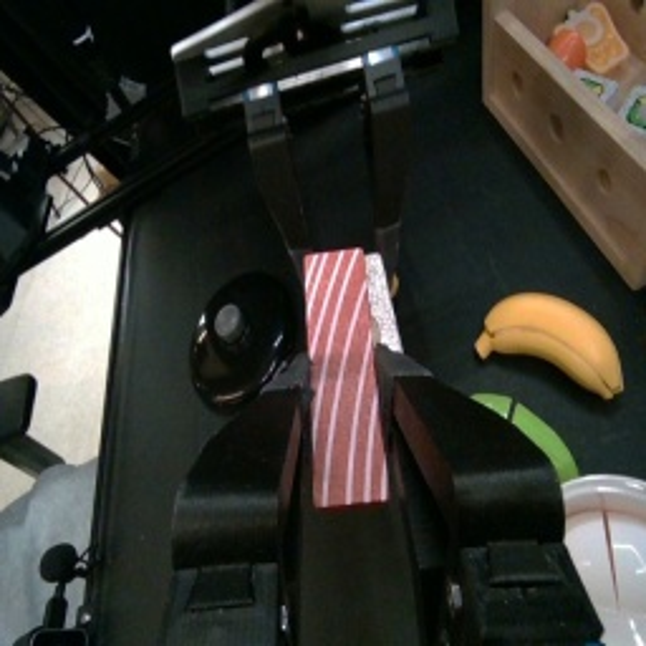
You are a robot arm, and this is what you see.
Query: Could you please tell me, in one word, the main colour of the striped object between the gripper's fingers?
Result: Red
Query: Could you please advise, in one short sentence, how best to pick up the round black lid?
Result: Please grasp it by the grey-tipped knob in its centre and lift it straight up.
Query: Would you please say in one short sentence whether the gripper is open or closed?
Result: The gripper is partly closed, with its fingers around an object.
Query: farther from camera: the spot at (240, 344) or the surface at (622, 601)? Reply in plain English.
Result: The spot at (240, 344) is further away.
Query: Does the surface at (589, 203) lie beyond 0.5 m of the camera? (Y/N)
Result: N
